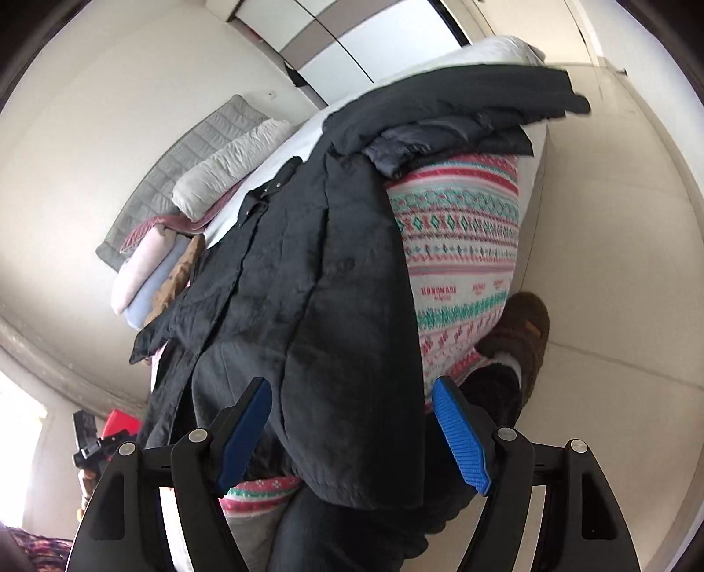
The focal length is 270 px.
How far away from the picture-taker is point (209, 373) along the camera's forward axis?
0.266 meters

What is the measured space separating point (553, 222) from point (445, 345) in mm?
686

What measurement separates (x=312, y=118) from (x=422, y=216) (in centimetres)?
189.9

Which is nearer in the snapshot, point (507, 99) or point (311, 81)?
point (507, 99)

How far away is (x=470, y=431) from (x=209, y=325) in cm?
48.8

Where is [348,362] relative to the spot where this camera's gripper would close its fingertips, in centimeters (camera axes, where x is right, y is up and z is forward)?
(-0.4, -0.2, 5.5)

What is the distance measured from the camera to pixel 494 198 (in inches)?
12.17

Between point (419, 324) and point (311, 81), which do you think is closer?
point (419, 324)

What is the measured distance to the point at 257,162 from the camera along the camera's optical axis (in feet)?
5.214

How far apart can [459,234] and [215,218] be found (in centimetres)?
169.5

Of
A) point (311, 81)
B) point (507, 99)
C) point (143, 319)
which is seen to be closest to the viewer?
point (507, 99)

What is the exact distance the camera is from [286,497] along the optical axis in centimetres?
20.2

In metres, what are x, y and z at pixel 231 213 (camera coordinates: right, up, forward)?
(-0.568, 0.438, 1.127)

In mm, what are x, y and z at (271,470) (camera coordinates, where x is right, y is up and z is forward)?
(-74, -149, 207)

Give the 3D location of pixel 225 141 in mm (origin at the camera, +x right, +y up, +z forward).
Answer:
(-1142, 1489, 1900)

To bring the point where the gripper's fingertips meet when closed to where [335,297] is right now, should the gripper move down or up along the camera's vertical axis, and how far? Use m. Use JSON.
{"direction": "up", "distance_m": 0.044}

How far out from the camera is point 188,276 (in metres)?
0.971

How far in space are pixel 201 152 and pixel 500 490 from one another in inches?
103.14

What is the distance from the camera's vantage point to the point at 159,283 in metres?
1.376

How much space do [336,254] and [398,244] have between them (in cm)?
6.4

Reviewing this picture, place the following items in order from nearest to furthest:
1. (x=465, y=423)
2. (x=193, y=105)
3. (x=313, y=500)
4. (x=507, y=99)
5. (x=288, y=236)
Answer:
(x=465, y=423)
(x=313, y=500)
(x=507, y=99)
(x=288, y=236)
(x=193, y=105)

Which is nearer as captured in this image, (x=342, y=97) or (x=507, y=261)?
(x=507, y=261)

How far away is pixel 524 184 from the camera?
17.77 inches

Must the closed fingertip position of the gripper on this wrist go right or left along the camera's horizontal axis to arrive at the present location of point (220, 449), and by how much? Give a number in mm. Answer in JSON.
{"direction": "left", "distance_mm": 39}

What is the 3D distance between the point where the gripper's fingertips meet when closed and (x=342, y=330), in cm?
7.8

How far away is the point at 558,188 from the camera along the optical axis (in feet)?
2.176

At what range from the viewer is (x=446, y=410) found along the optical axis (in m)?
0.094
